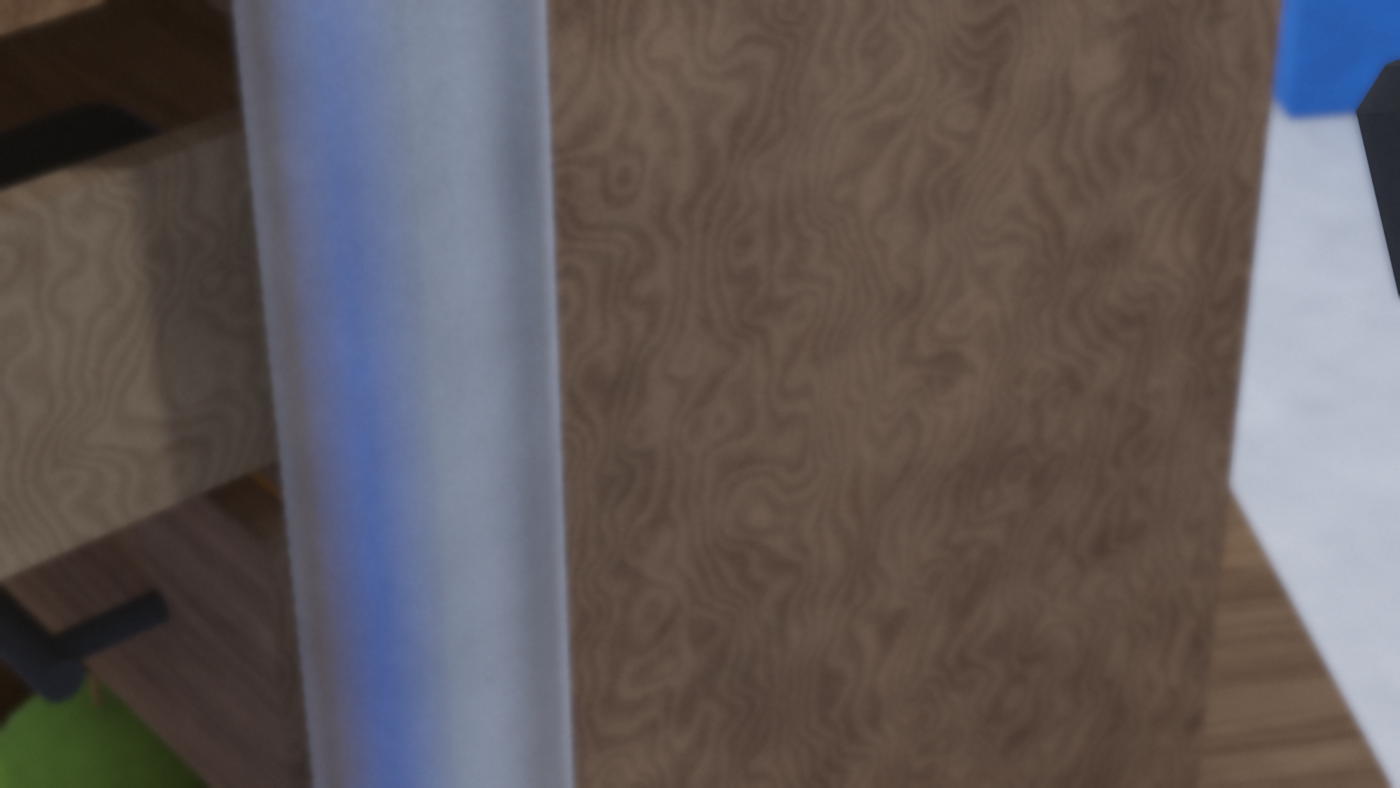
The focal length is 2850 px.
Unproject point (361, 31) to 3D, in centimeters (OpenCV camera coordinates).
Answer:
(-4.8, -5.2, 40.6)

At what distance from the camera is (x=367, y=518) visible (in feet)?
1.495

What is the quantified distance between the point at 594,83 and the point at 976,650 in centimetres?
22.8

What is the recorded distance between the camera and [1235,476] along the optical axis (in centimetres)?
205.2

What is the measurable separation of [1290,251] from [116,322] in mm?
1881

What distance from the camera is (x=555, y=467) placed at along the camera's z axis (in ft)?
1.553

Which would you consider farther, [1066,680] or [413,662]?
[1066,680]

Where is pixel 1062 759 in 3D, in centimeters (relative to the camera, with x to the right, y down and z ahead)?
(9.8, 9.9, 77.1)

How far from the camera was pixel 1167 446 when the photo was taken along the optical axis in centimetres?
73.9

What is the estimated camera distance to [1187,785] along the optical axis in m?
0.821

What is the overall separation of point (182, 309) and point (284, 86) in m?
0.136

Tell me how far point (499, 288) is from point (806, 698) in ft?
0.878

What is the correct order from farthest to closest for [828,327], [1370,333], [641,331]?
[1370,333] → [828,327] → [641,331]

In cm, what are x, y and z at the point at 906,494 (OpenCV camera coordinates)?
(4.9, 2.4, 67.5)

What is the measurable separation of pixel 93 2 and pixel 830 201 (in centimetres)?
17.7

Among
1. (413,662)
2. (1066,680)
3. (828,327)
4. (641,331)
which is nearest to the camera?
(413,662)

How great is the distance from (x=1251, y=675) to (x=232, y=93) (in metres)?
0.373

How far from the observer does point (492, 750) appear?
1.596ft

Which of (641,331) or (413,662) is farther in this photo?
(641,331)

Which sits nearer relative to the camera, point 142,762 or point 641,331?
point 641,331

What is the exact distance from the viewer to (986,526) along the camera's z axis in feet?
2.302

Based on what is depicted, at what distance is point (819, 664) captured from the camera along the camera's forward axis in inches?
26.82

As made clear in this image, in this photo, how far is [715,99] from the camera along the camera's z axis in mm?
577
